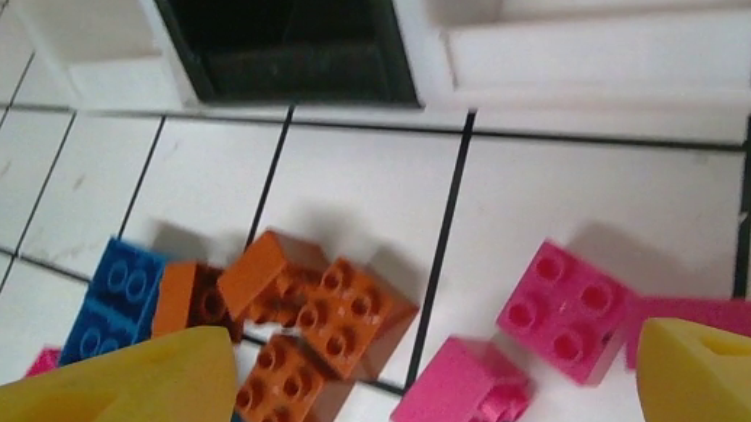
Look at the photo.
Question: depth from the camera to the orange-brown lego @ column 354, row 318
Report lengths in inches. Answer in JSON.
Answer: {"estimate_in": 7.8}

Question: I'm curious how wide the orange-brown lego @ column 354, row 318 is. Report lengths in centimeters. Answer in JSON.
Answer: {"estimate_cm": 3.7}

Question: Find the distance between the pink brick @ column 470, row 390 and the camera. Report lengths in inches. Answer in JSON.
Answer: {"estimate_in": 6.4}

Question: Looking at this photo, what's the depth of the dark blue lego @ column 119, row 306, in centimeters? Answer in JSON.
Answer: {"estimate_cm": 26.6}

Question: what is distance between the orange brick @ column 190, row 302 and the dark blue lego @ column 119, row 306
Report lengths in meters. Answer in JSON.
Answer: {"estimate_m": 0.062}

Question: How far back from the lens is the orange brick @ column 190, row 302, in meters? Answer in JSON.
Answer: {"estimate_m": 0.230}

